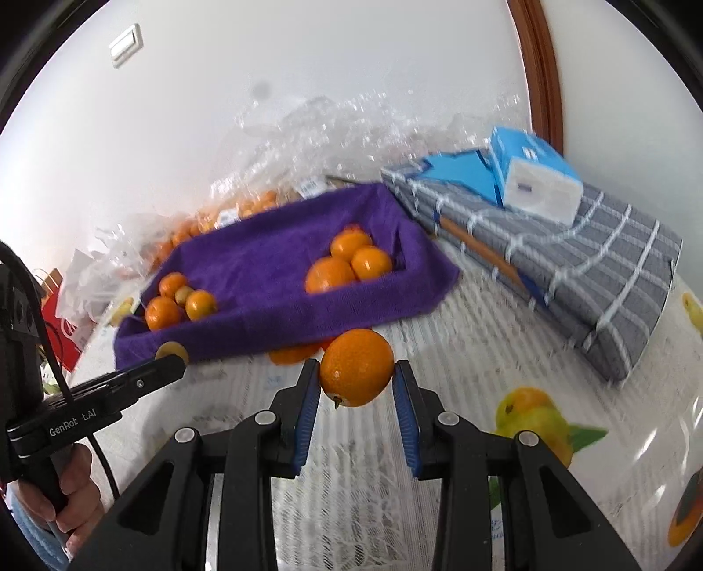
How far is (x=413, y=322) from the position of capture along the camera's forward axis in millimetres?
195

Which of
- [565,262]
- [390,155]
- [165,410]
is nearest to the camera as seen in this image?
[565,262]

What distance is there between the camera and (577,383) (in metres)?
0.12

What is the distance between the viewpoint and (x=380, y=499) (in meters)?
0.11

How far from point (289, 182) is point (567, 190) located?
1.286 ft

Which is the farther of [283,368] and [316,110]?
[316,110]

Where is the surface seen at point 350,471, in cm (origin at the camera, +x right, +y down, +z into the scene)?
(-0.3, 9.5, 12.7)

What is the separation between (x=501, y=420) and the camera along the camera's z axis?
126 millimetres

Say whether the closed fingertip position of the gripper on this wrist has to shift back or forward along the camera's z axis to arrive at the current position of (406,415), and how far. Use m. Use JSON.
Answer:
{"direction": "back", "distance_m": 0.043}

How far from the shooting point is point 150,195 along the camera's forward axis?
1.487 ft

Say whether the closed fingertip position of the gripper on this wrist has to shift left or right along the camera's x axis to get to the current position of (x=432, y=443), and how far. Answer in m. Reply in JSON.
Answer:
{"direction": "right", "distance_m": 0.021}

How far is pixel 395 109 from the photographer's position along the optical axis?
0.39m

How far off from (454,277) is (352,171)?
0.837 feet

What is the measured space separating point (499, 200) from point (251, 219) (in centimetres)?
31.5

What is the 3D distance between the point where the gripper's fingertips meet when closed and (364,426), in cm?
4.2

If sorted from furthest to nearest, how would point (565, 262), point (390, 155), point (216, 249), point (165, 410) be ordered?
point (390, 155) > point (216, 249) > point (165, 410) > point (565, 262)

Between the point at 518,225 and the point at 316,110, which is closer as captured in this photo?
the point at 518,225

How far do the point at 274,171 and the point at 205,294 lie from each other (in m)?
0.28

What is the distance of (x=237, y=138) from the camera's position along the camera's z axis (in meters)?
0.41

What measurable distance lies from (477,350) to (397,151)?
356 millimetres

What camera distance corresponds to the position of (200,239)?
0.35m

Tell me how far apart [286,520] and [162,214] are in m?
0.64

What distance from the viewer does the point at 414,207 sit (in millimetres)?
284

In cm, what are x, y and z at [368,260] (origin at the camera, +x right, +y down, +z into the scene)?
(1.0, -3.0, 20.7)

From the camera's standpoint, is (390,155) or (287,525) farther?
(390,155)

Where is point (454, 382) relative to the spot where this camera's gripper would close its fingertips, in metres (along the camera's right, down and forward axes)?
(0.059, 0.015, 0.023)

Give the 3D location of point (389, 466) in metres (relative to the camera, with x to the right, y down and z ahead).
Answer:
(0.018, 0.090, 0.125)
